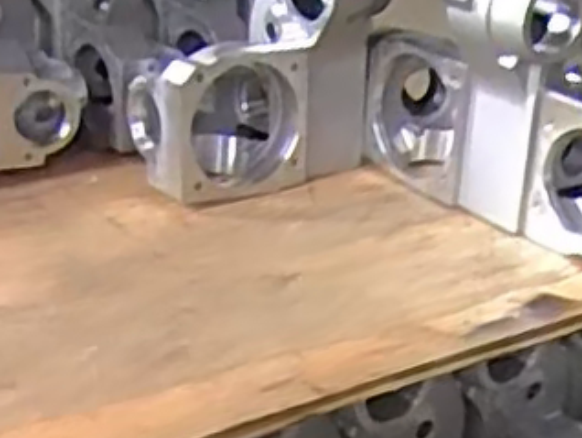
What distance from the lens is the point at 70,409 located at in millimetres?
917

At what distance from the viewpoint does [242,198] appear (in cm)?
137.0

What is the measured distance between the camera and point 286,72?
4.273ft

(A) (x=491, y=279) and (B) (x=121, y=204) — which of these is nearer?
(A) (x=491, y=279)

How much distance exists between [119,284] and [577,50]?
557 millimetres

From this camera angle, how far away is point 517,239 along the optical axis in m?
1.228

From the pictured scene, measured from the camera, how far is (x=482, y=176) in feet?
4.209

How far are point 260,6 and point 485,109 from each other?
12.98 inches

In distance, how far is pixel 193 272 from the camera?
1170 mm

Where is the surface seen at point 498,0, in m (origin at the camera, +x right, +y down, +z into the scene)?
(0.216, -0.227, 1.111)

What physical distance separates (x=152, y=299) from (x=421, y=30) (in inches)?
21.42

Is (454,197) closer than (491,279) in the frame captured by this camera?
No

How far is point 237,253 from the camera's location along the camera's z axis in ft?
4.035

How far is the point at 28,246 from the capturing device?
1.239 metres

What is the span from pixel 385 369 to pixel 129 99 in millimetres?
576

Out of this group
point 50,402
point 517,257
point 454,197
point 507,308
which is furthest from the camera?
point 454,197

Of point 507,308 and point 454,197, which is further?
point 454,197

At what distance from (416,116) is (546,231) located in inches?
10.67

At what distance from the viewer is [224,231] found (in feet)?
4.241

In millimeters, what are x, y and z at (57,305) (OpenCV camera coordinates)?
(-238, 88, 1102)

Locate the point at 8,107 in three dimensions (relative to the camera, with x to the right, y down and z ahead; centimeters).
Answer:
(-37.7, -14.9, 143.8)

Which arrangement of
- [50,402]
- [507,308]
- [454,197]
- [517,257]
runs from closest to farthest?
[50,402] < [507,308] < [517,257] < [454,197]

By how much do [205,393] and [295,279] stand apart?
0.250 m
